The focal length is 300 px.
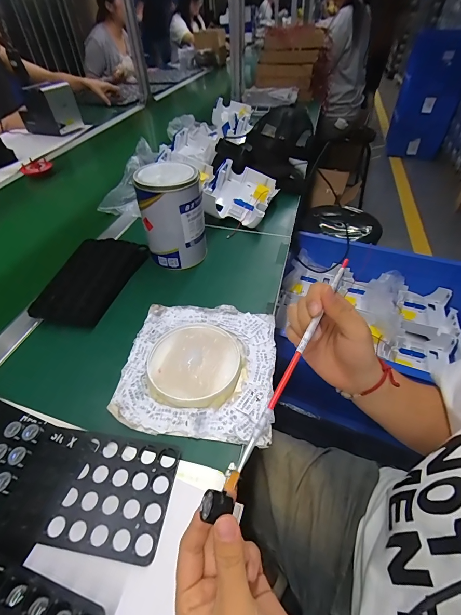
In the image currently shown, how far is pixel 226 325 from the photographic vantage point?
45.7 centimetres

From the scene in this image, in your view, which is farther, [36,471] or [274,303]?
[274,303]

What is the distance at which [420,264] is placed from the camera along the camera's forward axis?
0.84 m

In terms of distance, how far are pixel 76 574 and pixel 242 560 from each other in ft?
0.54

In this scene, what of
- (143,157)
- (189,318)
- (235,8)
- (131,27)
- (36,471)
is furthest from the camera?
(131,27)

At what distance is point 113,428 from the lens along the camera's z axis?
1.132ft

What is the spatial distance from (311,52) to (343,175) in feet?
2.12

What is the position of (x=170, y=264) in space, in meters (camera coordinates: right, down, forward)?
(-0.109, -0.078, 0.547)

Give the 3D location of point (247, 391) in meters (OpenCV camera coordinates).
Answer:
(0.021, 0.105, 0.380)

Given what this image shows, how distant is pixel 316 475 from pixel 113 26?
2.52 m

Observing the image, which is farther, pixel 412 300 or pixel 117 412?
pixel 412 300

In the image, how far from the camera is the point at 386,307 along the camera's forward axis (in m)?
0.78

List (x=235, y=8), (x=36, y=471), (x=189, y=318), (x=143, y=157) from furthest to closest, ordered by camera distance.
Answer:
(x=235, y=8) > (x=143, y=157) > (x=189, y=318) > (x=36, y=471)

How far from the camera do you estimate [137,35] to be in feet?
4.26

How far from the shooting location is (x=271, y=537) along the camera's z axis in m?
0.46

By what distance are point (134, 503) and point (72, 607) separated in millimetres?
78

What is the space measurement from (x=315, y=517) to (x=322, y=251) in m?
0.69

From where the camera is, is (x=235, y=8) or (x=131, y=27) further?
(x=131, y=27)

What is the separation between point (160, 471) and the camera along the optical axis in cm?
31.0

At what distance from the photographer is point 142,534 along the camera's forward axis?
10.89 inches

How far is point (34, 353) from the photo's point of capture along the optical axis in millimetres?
439

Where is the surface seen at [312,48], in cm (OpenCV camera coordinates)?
(34.6, -109.5, 128.7)

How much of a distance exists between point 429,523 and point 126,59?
8.202 feet
